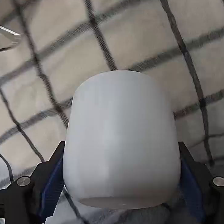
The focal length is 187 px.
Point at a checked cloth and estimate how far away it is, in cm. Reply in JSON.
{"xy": [214, 19], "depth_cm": 13.9}
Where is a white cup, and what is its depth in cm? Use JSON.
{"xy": [121, 143], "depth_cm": 8.0}
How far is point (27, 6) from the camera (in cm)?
14.4
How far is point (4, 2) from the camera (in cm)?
14.1
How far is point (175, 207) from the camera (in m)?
0.193
